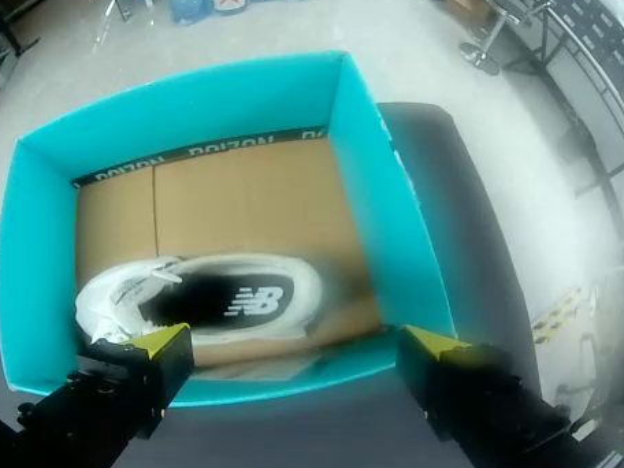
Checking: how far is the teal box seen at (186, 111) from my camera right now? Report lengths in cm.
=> 27.8
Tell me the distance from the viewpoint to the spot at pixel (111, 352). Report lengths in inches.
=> 2.6
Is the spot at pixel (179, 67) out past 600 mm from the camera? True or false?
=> true
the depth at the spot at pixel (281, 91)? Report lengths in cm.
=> 28.8
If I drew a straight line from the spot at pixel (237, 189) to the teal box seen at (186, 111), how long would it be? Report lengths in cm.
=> 12.1
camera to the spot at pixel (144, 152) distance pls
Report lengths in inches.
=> 12.7
